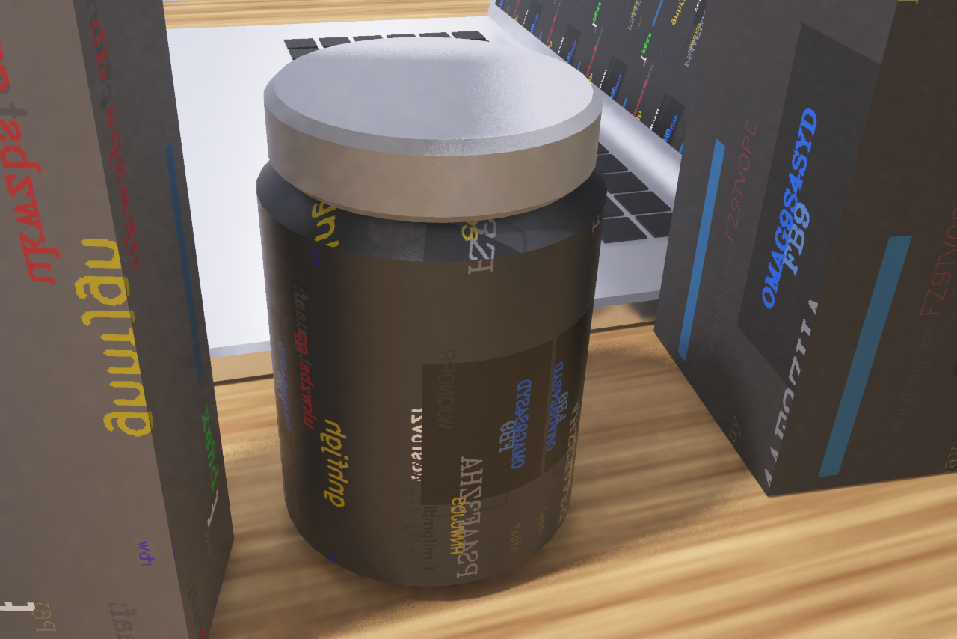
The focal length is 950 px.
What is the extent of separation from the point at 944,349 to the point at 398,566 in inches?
5.40

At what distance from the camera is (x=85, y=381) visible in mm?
149

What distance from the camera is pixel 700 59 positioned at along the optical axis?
0.255 meters

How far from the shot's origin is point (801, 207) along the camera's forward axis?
8.38 inches

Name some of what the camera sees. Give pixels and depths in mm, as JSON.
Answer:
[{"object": "jar", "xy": [429, 298], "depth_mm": 166}]

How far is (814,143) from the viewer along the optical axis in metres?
0.206

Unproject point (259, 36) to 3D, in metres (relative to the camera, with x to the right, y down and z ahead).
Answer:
(-0.121, -0.157, 0.527)

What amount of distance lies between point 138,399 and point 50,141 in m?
0.043

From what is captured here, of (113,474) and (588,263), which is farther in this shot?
(588,263)

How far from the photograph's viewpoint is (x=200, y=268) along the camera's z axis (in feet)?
0.999

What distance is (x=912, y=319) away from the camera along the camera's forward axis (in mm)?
218

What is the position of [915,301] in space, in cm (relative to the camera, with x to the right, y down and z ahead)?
(9.9, -0.4, 21.6)

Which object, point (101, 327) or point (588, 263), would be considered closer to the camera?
point (101, 327)

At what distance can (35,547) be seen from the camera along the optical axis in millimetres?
167

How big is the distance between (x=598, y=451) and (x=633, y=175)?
0.522ft

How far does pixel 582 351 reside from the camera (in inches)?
7.70

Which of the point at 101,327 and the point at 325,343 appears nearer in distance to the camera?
the point at 101,327

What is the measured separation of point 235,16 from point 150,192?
1.628 feet
